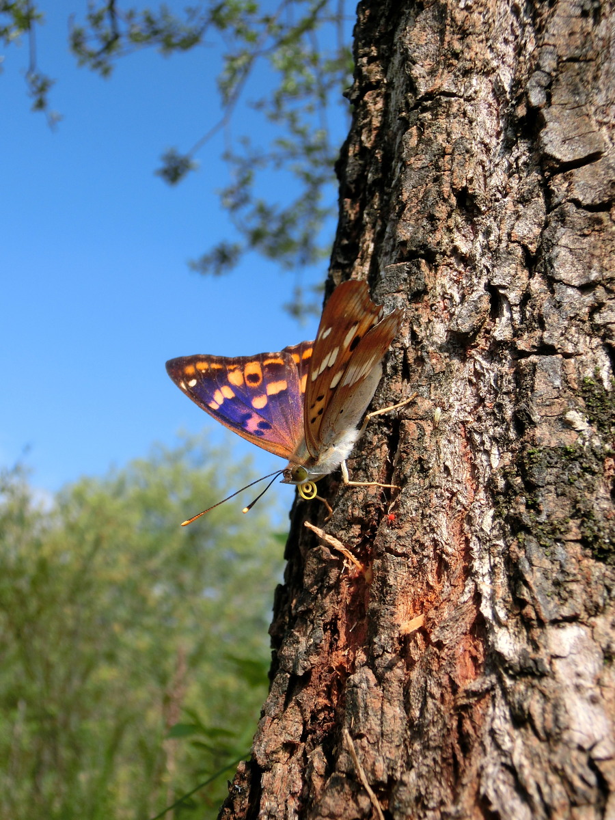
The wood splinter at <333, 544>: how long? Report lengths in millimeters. 12 millimeters
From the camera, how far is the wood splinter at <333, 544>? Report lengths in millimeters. 130 millimeters
